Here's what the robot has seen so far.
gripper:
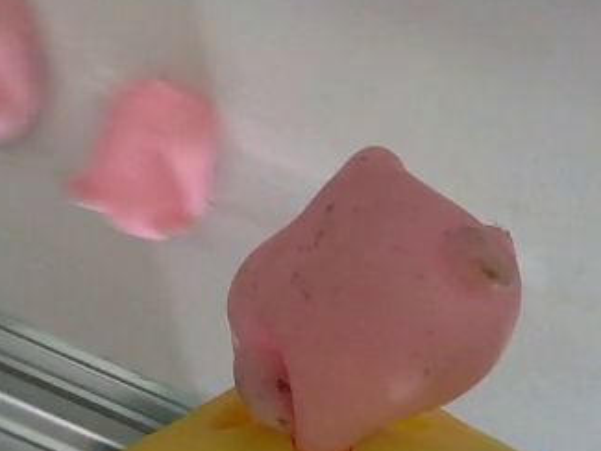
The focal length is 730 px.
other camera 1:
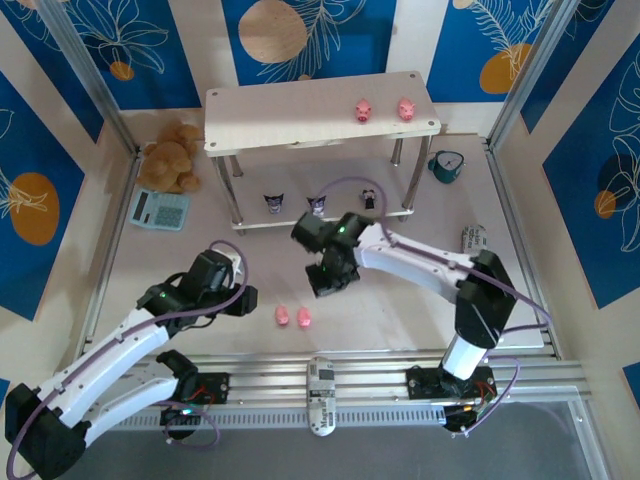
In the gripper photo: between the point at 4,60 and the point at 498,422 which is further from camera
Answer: The point at 498,422.
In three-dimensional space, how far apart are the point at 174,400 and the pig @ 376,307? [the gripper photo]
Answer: 18.4 cm.
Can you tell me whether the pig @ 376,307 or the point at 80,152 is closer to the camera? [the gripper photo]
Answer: The pig @ 376,307.
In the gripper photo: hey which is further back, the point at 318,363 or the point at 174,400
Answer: The point at 174,400.
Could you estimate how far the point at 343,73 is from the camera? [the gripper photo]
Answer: 18.5 cm.
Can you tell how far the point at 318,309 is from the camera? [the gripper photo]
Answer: 7.7 cm.
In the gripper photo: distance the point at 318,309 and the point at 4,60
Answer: 13.9 cm.
